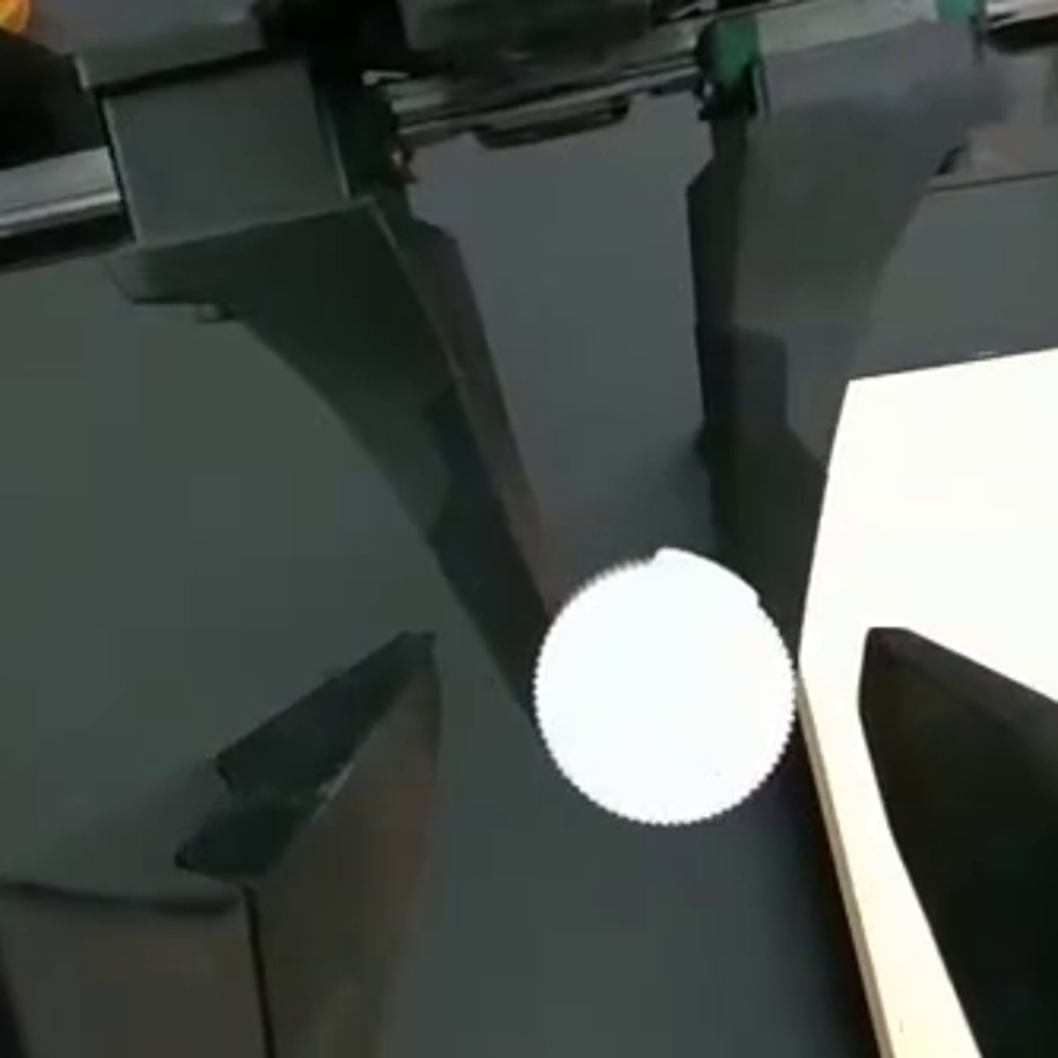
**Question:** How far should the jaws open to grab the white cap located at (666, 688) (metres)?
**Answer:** 0.026 metres

